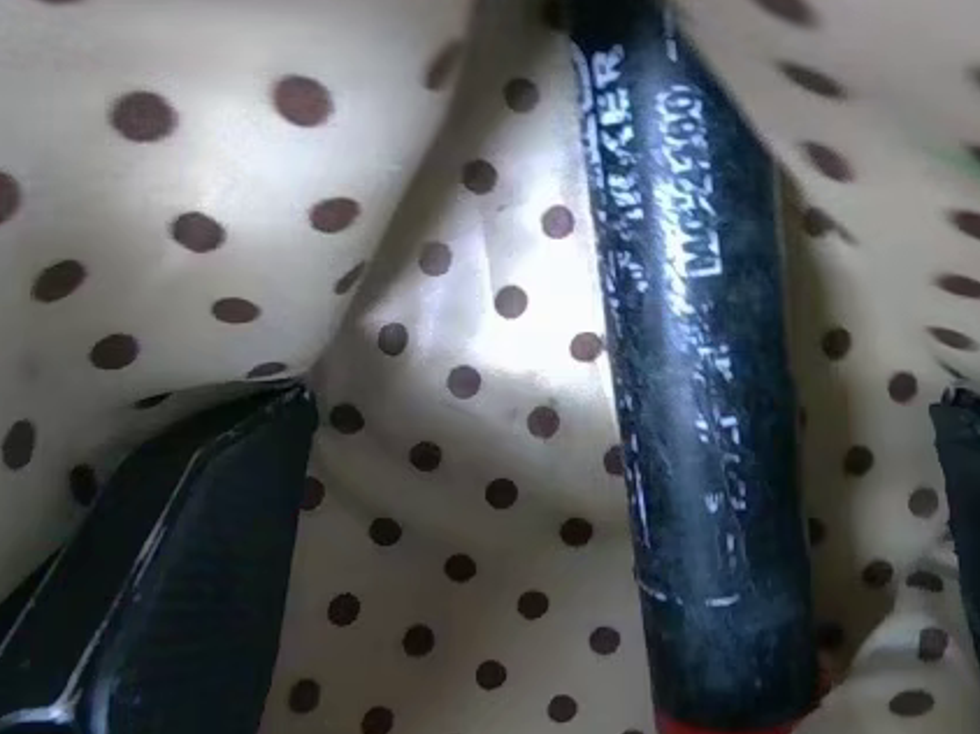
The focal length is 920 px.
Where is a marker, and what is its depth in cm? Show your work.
Pixel: (702, 426)
Endpoints: (611, 368), (786, 346)
Size in pixels = sqrt((786 - 611)^2 + (368 - 346)^2) = 176 px
Physical size: about 1.7 cm
Distance = focal length * physical size / size in pixels = 920 * 1.7 / 176 = 8.9 cm
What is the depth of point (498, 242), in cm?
10.2
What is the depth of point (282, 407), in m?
0.09
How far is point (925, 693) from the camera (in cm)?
9.4
